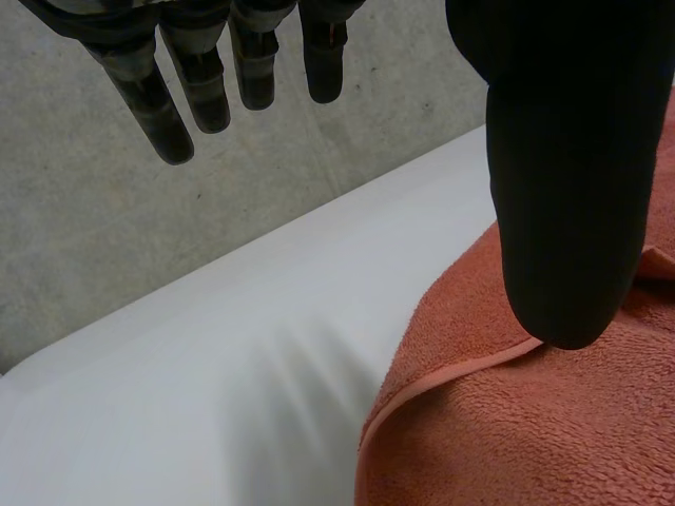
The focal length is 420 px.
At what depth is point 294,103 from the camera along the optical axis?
2.120ft

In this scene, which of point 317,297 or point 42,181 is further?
point 42,181

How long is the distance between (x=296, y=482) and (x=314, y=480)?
0.035 ft

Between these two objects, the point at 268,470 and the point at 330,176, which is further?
the point at 330,176

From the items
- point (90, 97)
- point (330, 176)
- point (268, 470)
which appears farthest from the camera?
point (330, 176)

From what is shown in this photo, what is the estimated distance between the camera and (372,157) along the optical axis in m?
0.715

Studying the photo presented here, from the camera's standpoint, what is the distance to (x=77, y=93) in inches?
21.28

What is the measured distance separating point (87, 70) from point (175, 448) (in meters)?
0.506

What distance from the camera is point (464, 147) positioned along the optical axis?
69.4cm

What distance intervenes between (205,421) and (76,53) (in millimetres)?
509

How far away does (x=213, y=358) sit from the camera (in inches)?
14.52

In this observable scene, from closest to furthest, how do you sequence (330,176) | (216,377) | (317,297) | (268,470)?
(268,470) < (216,377) < (317,297) < (330,176)

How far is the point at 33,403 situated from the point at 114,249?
234 millimetres

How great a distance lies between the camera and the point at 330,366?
302 millimetres

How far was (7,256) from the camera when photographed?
555 millimetres

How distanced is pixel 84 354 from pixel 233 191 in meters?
0.301

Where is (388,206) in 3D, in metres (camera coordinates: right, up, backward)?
(0.068, 0.069, -0.562)

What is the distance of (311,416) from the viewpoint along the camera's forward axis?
263 mm

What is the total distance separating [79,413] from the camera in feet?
1.234

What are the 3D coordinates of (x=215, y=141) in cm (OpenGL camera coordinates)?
(-18.3, 17.2, -61.6)

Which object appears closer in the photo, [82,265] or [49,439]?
[49,439]

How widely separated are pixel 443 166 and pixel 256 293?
1.172 feet

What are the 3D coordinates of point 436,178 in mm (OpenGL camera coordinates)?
(141, 112, -597)
